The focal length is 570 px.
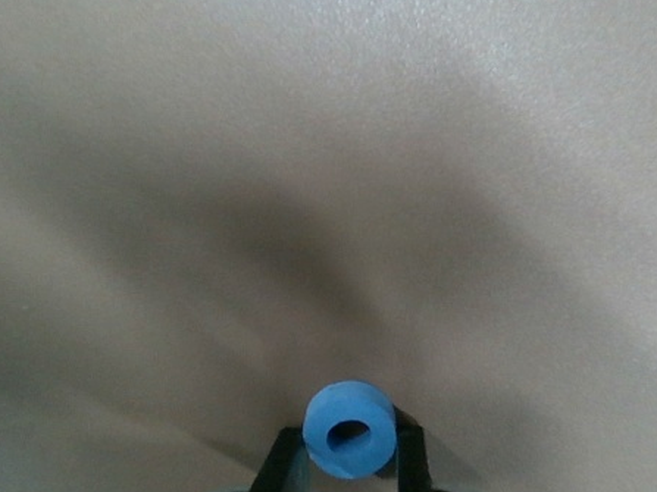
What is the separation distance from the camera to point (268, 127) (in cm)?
13.3

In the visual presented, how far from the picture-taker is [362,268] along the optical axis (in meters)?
0.141

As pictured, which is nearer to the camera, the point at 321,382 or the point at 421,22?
the point at 421,22

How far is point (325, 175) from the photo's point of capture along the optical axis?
0.136 meters

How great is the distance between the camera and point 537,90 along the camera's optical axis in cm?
12.6

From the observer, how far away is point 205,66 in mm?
131

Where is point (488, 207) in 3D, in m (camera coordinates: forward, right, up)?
(0.135, 0.039, 0.009)

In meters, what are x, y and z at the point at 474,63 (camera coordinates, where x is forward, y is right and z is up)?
(0.126, 0.033, 0.041)

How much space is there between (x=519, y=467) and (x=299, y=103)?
11.5cm

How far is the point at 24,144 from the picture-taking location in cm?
13.9

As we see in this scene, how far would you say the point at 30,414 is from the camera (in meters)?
0.159

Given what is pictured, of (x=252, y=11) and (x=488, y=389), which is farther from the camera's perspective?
(x=488, y=389)

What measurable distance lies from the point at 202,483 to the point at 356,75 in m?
0.118

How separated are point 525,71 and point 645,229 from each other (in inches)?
1.97

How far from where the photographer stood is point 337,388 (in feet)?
0.486

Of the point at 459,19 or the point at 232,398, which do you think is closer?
the point at 459,19

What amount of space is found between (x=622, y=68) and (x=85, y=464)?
0.564 ft

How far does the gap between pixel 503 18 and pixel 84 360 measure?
133 millimetres

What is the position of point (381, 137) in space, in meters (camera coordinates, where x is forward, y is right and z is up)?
(0.132, 0.012, 0.025)

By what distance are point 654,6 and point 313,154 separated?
3.30 inches

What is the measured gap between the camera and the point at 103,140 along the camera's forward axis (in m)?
0.137
